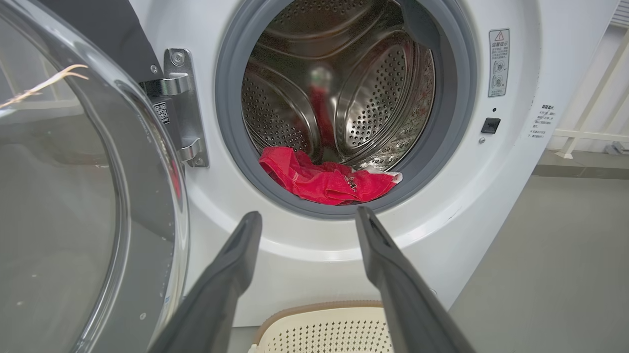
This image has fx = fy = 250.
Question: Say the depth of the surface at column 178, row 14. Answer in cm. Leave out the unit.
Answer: 22.9

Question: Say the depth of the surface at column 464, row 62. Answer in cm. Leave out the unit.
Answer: 27.6

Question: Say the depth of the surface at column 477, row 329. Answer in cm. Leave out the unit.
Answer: 53.2

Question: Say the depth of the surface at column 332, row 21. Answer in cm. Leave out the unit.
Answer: 48.7

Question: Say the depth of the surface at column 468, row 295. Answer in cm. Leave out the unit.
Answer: 60.7

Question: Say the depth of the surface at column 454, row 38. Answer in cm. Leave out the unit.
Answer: 26.2

